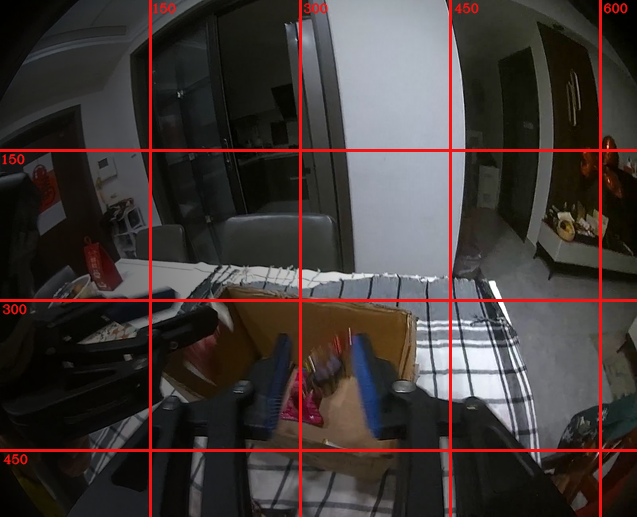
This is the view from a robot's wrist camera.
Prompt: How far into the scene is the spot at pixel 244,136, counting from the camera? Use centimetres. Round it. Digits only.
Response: 329

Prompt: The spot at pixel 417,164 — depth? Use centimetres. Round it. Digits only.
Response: 104

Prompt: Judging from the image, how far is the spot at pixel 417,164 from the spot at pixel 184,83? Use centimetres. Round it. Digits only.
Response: 162

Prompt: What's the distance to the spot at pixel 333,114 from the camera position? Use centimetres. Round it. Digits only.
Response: 101

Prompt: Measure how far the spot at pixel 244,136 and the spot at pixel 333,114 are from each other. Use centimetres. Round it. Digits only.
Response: 297

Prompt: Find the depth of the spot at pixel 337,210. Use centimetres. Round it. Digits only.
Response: 132

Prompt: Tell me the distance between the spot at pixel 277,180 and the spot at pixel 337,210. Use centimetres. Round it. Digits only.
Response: 231

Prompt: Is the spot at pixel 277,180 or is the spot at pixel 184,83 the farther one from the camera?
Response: spot at pixel 277,180

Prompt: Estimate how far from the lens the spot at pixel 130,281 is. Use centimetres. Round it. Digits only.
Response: 69

